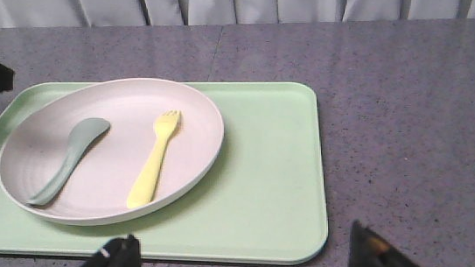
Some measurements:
Q: Facing the camera, which way do I nudge the pale grey-green spoon @ (65,161) so it gets nearer the yellow fork @ (155,161), my right or left?
Options: left | right
A: left
Q: Coming at the pale grey-green spoon @ (65,161) from the side opposite the yellow fork @ (155,161): is that the left or right in the camera image?
Options: right | left
A: left
